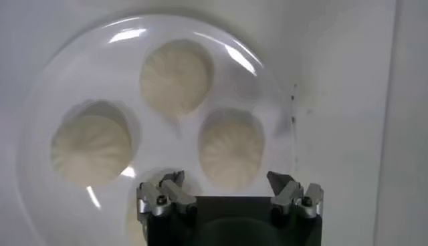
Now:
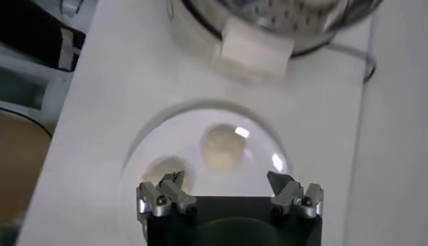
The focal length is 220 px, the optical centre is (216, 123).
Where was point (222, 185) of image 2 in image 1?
[175, 148]
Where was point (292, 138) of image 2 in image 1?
[282, 67]
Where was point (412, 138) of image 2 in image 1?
out of view
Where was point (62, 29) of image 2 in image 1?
out of view
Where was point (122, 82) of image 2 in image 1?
out of view
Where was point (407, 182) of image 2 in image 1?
out of view
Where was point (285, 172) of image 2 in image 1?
[274, 119]
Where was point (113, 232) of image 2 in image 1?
[12, 233]
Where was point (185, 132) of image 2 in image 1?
[104, 70]
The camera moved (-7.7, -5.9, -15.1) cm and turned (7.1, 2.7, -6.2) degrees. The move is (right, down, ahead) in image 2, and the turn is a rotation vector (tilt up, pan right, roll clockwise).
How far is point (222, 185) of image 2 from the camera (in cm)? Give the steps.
Match in image 1: (175, 148)
Lens distortion: small
Without the rotation = (175, 148) rotated by (-7.1, -2.7, 6.2) degrees = (159, 171)
Disparity in x = 159 - 222 = -63 px
Pixels from centre = 159 - 216 = -57 px
Depth = (focal length × move right - pixels from centre × move ahead) / disparity = (220 × (-7.7) - (-57) × (-15.1)) / (-63) = (-1694 - 860.7) / (-63) = -2554.7 / (-63) = 40.6 cm
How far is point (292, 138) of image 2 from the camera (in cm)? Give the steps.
Match in image 1: (282, 67)
Lens distortion: small
Without the rotation = (282, 67) rotated by (-7.1, -2.7, 6.2) degrees = (274, 102)
Disparity in y = 102 - 138 = -36 px
Pixels from centre = 102 - 123 = -21 px
Depth = (focal length × move down - pixels from centre × move ahead) / disparity = (220 × (-5.9) - (-21) × (-15.1)) / (-36) = (-1298 - 317.1) / (-36) = -1615.1 / (-36) = 44.9 cm
